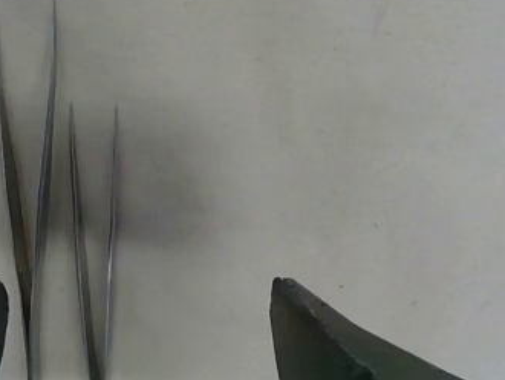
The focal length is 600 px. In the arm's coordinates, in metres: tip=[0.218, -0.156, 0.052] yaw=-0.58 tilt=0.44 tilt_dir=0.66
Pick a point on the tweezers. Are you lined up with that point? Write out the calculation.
Tweezers: pixel (28, 273)
Spot straight below the gripper: (123, 215)
Error right in the picture ≈ -0.030 m
Error up in the picture ≈ -0.018 m
Picture right, in the arm's axes = (cos(yaw), sin(yaw)) = (cos(-0.58), sin(-0.58)) = (0.836, -0.548)
Picture up, in the arm's axes = (-sin(yaw), cos(yaw)) = (0.548, 0.836)
Move = error right · picture right + error up · picture up = -0.030 · (0.836, -0.548) + (-0.018) · (0.548, 0.836) = (-0.035, 0.001) m
New position = tip + move = (0.218, -0.156) + (-0.035, 0.001) = (0.183, -0.155) m
Length of the move = √((-0.035)² + 0.001²) = 0.035 m
Lined up (within 0.02 m)? 0.035 ≥ 0.02, so no
